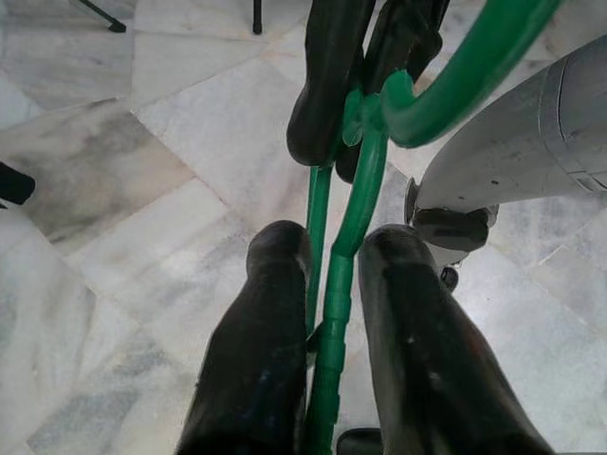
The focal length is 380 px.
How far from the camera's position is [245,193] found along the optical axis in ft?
2.63

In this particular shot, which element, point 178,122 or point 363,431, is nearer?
point 363,431

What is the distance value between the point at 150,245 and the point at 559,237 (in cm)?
83.5

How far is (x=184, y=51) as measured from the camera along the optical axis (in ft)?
3.02

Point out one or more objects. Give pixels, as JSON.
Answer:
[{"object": "green hanger", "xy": [355, 203]}]

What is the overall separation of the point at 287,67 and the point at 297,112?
867 millimetres

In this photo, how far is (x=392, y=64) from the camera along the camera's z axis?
0.12 metres

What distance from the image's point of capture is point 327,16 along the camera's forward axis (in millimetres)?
103

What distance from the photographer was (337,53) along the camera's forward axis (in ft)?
0.35

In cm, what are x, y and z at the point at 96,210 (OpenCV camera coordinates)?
(-43.3, -3.5, 78.8)

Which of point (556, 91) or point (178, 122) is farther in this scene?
point (178, 122)

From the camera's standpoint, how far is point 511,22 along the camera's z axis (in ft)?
0.20

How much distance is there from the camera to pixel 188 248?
76.2 centimetres

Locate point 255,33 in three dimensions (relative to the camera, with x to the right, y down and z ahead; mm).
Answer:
(-121, -481, 940)

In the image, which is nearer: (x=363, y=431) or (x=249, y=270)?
(x=249, y=270)

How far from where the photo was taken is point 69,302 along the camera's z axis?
726 mm

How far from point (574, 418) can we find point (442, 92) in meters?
0.84
